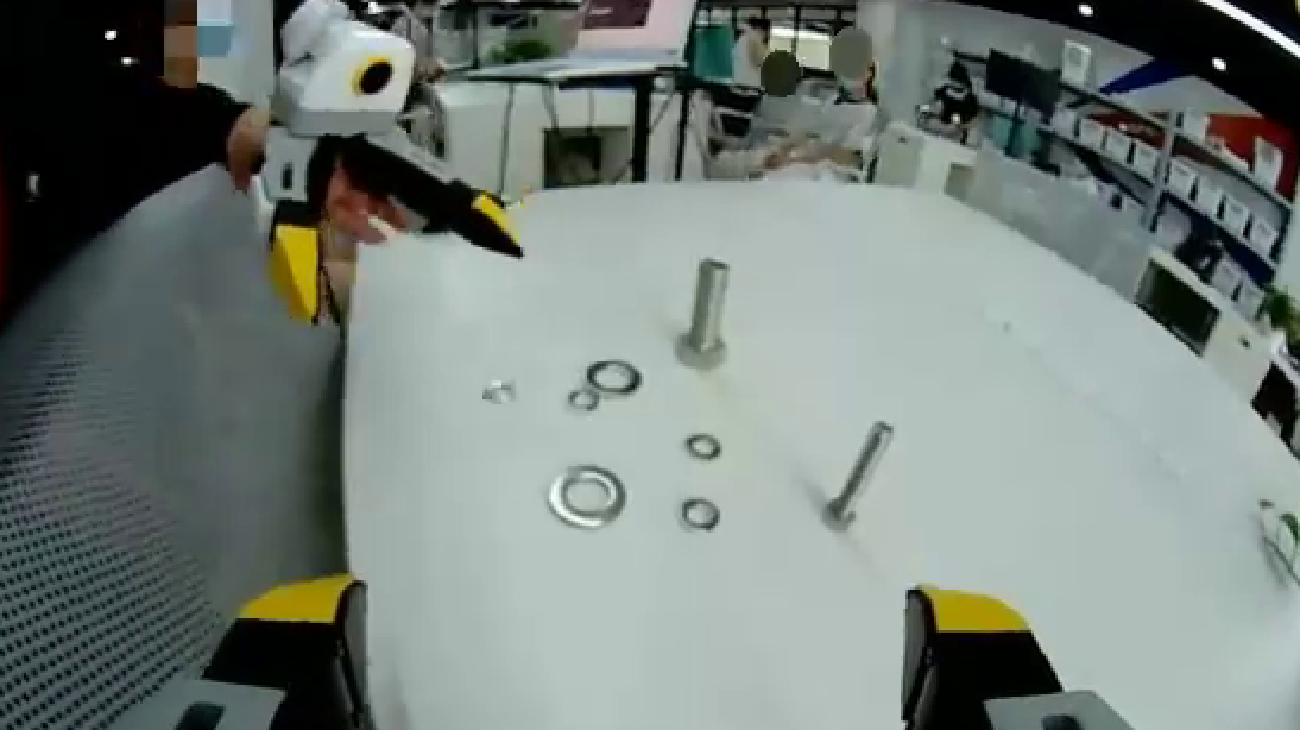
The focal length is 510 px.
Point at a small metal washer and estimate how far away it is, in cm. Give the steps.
Position in the image: (578, 514)
Endpoints: (550, 498), (623, 498)
Apparent size = 623 - 550 = 73 px
True size ~ 3.5 cm
Distance = focal length * true size / apparent size = 510 * 3.5 / 73 = 24.5 cm
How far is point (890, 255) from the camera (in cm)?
52.3
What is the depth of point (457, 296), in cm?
37.9
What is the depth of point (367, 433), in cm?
25.7
